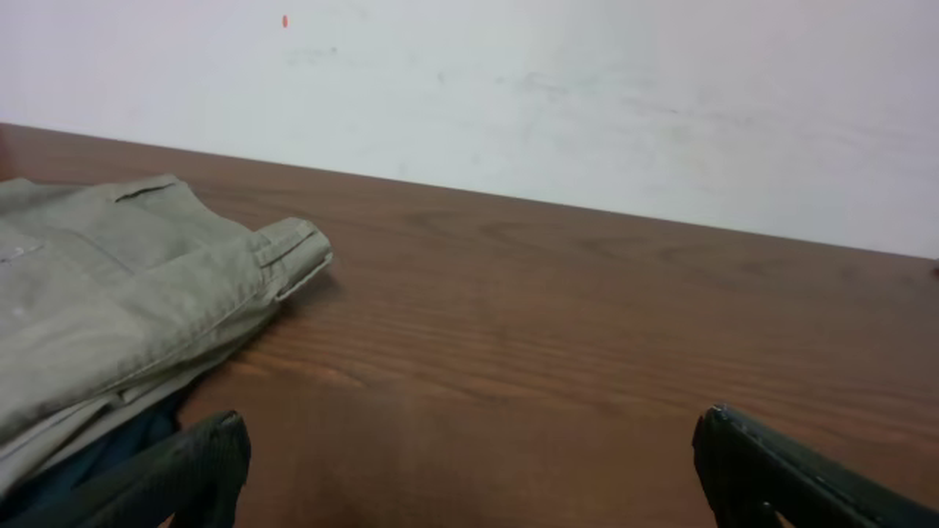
[request] How far the fingers are from the fabric seen at (144, 285) (cm)?
[reply] ~24.6 cm
